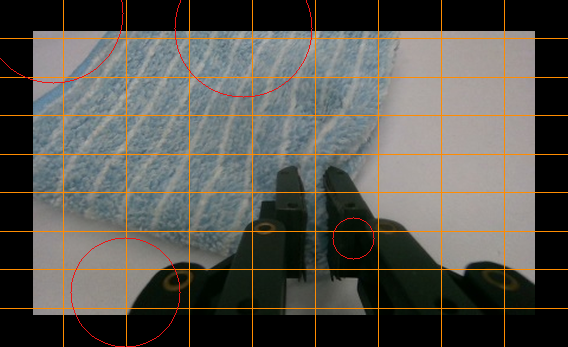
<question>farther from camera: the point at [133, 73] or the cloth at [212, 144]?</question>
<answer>The point at [133, 73]</answer>
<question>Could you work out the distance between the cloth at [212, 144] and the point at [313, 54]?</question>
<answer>~7.2 centimeters</answer>
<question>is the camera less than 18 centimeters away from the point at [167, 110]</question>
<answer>Yes</answer>
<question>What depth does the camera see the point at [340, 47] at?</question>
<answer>~13.9 centimeters</answer>
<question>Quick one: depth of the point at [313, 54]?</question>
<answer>~13.5 centimeters</answer>
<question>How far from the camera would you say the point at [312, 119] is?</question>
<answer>~11.4 centimeters</answer>
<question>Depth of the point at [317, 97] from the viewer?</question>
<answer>~12.0 centimeters</answer>
